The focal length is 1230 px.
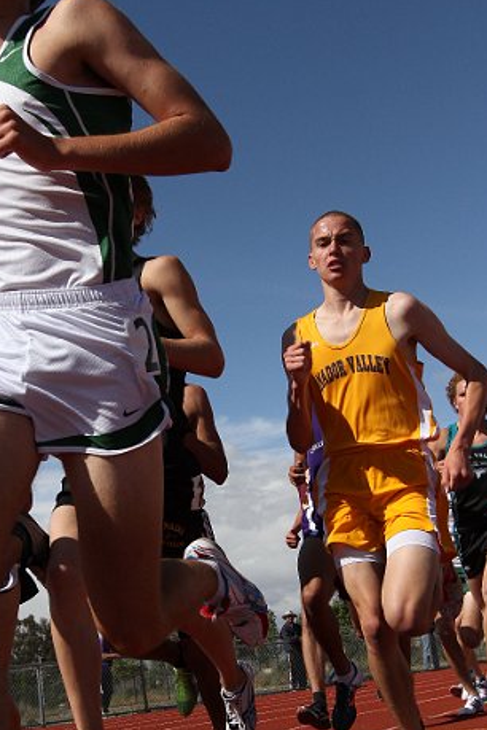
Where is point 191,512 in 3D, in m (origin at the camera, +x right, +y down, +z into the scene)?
(-0.24, 0.68, 5.62)

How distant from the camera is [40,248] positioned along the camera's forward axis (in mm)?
2892

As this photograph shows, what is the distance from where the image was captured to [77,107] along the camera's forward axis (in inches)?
117

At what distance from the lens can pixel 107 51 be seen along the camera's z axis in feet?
9.50

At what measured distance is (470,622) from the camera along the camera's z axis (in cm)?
996

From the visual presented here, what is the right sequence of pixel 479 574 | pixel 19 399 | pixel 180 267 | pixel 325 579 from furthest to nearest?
pixel 479 574
pixel 325 579
pixel 180 267
pixel 19 399

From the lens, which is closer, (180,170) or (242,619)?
(180,170)

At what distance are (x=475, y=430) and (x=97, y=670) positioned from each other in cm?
189

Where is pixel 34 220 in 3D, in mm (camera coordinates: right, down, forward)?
(-493, -341, 2913)

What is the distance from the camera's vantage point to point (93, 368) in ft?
9.17

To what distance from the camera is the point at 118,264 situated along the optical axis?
2.95 meters

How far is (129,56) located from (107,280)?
1.71 feet

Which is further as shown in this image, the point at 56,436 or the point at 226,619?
the point at 226,619

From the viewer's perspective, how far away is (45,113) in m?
2.95

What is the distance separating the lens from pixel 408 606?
473cm

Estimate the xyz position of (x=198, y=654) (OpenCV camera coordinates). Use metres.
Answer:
(-0.22, 1.44, 6.06)

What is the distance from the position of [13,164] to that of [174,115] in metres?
0.41

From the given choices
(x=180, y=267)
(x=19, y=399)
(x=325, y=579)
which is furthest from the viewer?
(x=325, y=579)

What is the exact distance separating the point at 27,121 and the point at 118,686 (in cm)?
1646

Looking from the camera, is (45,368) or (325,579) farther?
(325,579)

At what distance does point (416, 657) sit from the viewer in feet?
80.8

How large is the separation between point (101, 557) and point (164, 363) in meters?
0.52

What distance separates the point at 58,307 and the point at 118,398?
251 mm
